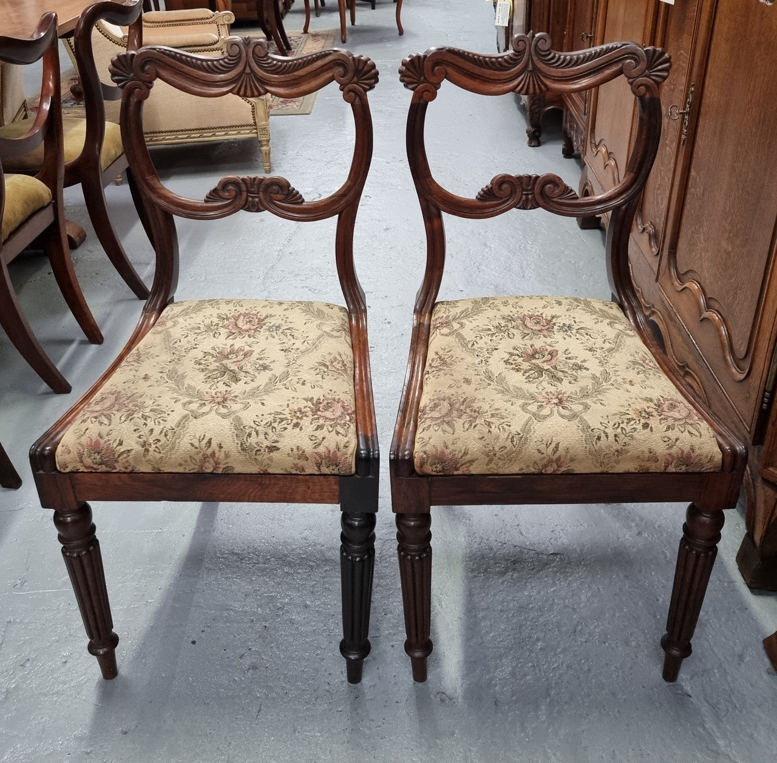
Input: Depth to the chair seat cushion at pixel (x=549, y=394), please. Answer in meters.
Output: 1.57 m
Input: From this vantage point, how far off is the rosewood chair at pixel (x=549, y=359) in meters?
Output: 1.65 m
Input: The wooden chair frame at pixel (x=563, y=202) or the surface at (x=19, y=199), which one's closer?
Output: the wooden chair frame at pixel (x=563, y=202)
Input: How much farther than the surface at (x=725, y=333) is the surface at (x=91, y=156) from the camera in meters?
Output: 0.63 m
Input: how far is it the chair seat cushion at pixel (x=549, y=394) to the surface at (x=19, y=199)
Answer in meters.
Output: 1.16 m
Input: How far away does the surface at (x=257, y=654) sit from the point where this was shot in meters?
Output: 1.72 m
